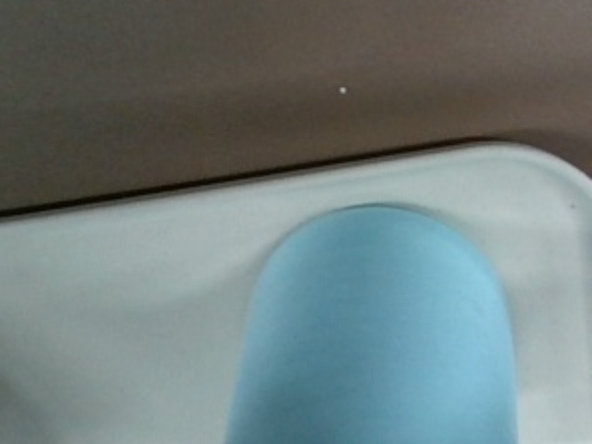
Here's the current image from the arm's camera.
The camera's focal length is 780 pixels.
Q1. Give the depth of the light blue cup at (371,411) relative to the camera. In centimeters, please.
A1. Approximately 13.8 centimeters

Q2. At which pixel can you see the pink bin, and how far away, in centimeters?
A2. Not found

